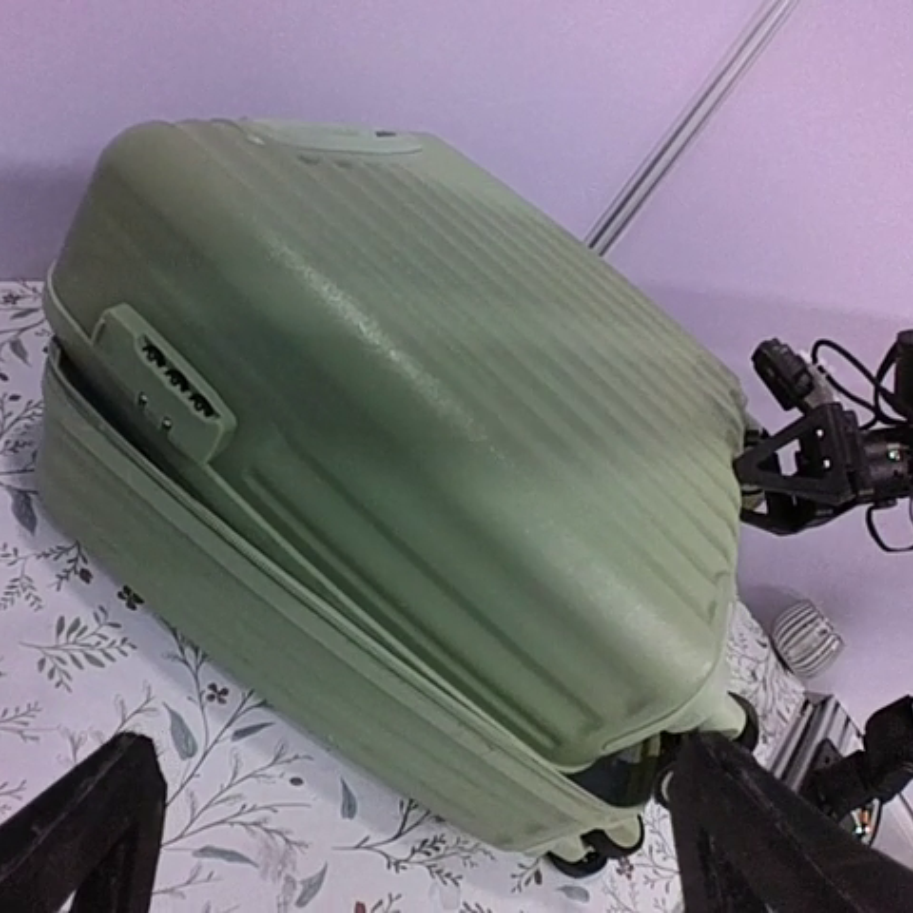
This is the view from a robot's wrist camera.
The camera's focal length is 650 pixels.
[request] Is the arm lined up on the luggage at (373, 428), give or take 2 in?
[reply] Yes
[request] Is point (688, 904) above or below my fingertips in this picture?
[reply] Below
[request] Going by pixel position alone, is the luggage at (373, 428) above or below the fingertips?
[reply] Above
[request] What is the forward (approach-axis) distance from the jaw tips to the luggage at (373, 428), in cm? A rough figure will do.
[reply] 17 cm
